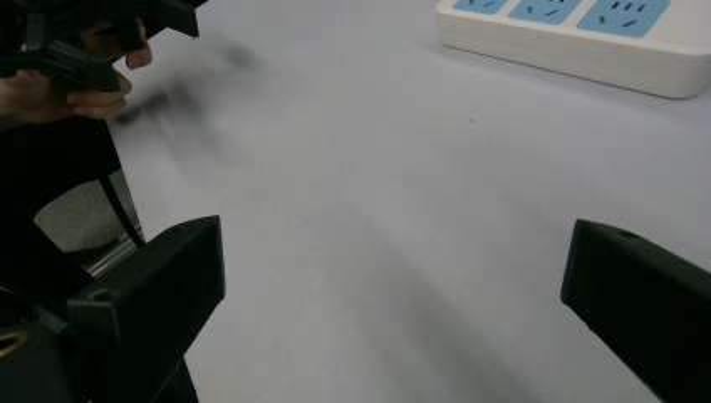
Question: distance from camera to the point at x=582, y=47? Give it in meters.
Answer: Roughly 0.205 m.

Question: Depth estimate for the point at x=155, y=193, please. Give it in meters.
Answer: Roughly 0.298 m.

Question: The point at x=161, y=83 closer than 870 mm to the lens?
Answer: Yes.

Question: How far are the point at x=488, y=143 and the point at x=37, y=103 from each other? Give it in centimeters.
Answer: Roughly 37.9 cm.

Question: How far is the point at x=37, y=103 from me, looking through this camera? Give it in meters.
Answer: Roughly 0.321 m.

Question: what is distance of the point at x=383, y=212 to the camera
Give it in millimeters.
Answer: Roughly 215 mm.

